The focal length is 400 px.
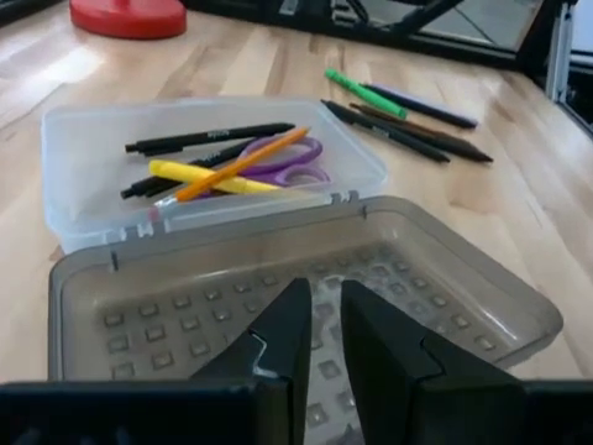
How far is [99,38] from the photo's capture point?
0.494m

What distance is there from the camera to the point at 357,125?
417 millimetres

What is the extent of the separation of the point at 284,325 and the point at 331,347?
11.0 centimetres

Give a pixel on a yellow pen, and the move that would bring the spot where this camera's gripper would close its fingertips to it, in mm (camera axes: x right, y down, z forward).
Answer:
[200,173], offset (-72, -53, 156)

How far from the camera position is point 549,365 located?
21.9cm

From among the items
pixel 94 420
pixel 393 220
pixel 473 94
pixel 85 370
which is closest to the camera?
pixel 94 420

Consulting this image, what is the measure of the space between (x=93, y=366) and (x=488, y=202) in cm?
31.2

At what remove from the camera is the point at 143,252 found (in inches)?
7.74

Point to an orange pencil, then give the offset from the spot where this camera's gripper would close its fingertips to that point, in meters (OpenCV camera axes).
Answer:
(242, 162), offset (-0.046, -0.062, 0.171)

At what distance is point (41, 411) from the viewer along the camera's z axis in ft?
0.112

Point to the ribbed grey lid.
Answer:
(449, 284)

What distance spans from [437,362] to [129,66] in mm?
475

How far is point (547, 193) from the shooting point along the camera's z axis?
0.370 meters

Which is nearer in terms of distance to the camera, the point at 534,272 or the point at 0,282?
the point at 0,282

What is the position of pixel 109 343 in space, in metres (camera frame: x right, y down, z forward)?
(-0.081, 0.052, 0.171)

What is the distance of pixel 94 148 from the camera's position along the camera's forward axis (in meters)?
0.306

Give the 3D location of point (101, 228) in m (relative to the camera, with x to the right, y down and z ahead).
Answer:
(-0.093, 0.003, 0.188)

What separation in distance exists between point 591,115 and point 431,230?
72.0 cm

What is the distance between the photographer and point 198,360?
0.555 ft

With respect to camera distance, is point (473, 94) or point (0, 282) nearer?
point (0, 282)
